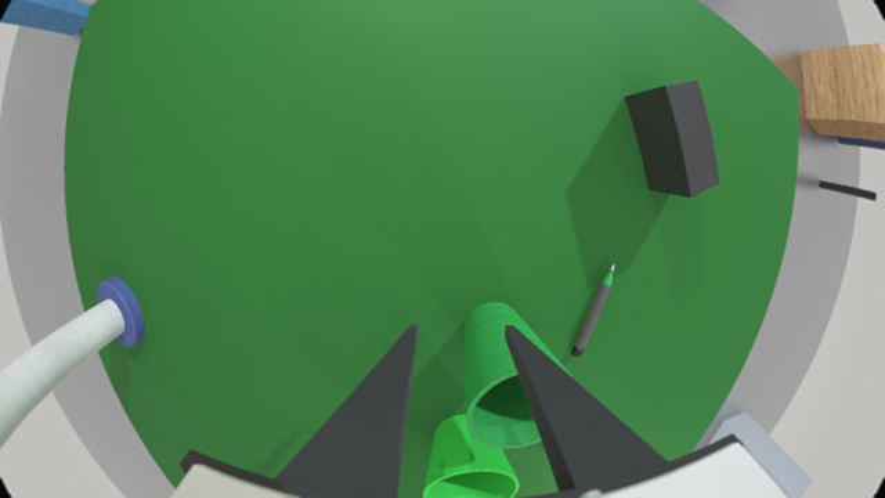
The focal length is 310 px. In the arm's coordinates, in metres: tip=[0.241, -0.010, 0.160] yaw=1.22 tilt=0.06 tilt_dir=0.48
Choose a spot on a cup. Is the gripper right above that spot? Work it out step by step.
Cup: at (491, 365)
Spot straight below the gripper: (446, 256)
Gap right in the picture ≈ 0.021 m
Gap up in the picture ≈ -0.037 m
Picture right, in the arm's axes = (cos(yaw), sin(yaw)) = (cos(1.22), sin(1.22)) = (0.344, 0.939)
Picture up, in the arm's axes = (-sin(yaw), cos(yaw)) = (-0.939, 0.344)
Move = gap right × picture right + gap up × picture up = 0.021 × (0.344, 0.939) + (-0.037) × (-0.939, 0.344) = (0.042, 0.007) m
Goal = tip + move = (0.241, -0.010) + (0.042, 0.007) = (0.283, -0.003) m
Length of the move = √(0.042² + 0.007²) = 0.043 m
Lined up (within 0.02 m)? 0.043 ≥ 0.02, so no
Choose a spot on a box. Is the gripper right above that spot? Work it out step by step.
Box: at (675, 139)
Spot straight below the gripper: (446, 256)
Gap right in the picture ≈ 0.163 m
Gap up in the picture ≈ 0.104 m
Picture right, in the arm's axes = (cos(yaw), sin(yaw)) = (cos(1.22), sin(1.22)) = (0.344, 0.939)
Picture up, in the arm's axes = (-sin(yaw), cos(yaw)) = (-0.939, 0.344)
Move = gap right × picture right + gap up × picture up = 0.163 × (0.344, 0.939) + 0.104 × (-0.939, 0.344) = (-0.042, 0.189) m
Goal = tip + move = (0.241, -0.010) + (-0.042, 0.189) = (0.199, 0.179) m
Length of the move = √((-0.042)² + 0.189²) = 0.194 m
Lined up (within 0.02 m)? 0.194 ≥ 0.02, so no
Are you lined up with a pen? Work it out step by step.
Pen: at (593, 314)
Spot straight below the gripper: (446, 256)
Gap right in the picture ≈ 0.134 m
Gap up in the picture ≈ -0.051 m
Picture right, in the arm's axes = (cos(yaw), sin(yaw)) = (cos(1.22), sin(1.22)) = (0.344, 0.939)
Picture up, in the arm's axes = (-sin(yaw), cos(yaw)) = (-0.939, 0.344)
Move = gap right × picture right + gap up × picture up = 0.134 × (0.344, 0.939) + (-0.051) × (-0.939, 0.344) = (0.094, 0.108) m
Goal = tip + move = (0.241, -0.010) + (0.094, 0.108) = (0.335, 0.098) m
Length of the move = √(0.094² + 0.108²) = 0.143 m
Lined up (within 0.02 m)? 0.143 ≥ 0.02, so no
